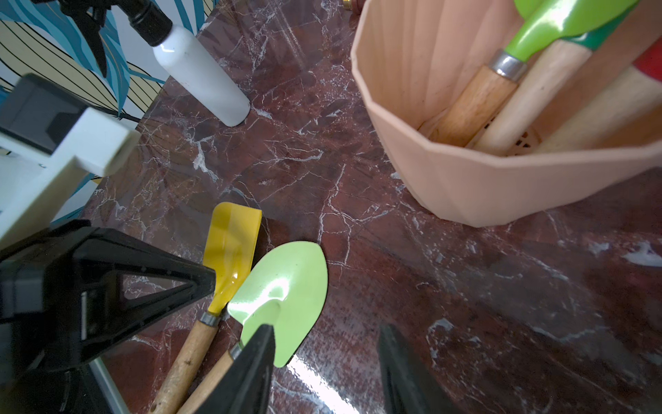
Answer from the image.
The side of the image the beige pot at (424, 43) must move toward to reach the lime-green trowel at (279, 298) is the left.
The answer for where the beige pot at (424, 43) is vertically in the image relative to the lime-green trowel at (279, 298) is up.
